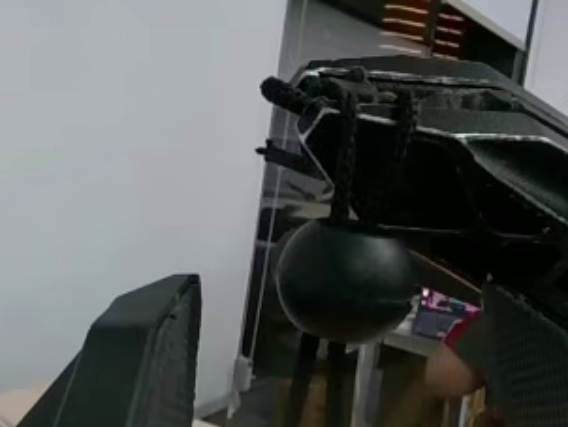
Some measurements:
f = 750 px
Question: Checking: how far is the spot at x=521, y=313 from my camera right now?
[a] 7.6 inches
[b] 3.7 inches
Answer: b

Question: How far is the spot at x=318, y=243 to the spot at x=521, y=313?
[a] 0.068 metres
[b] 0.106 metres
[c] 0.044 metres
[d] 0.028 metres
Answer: d

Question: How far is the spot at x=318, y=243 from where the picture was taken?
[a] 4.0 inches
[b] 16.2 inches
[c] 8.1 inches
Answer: a

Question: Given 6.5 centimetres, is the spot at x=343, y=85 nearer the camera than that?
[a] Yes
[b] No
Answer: b

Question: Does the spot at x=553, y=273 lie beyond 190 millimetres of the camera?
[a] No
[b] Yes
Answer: a

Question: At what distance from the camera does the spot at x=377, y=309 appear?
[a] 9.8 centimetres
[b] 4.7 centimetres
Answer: a

